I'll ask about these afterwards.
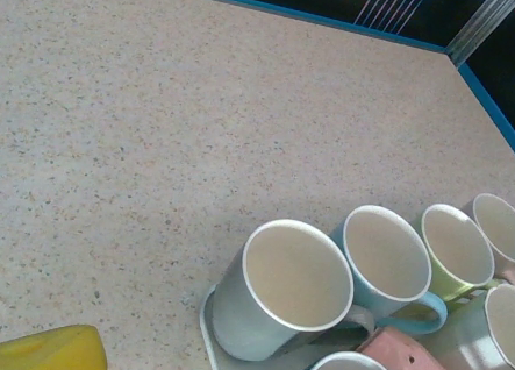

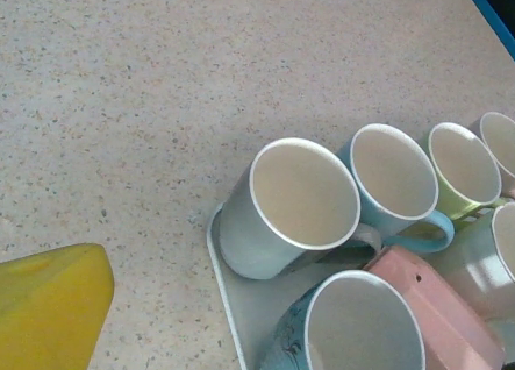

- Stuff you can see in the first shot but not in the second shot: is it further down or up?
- up
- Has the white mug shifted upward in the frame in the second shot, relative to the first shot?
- yes
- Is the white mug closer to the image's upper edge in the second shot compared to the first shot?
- yes
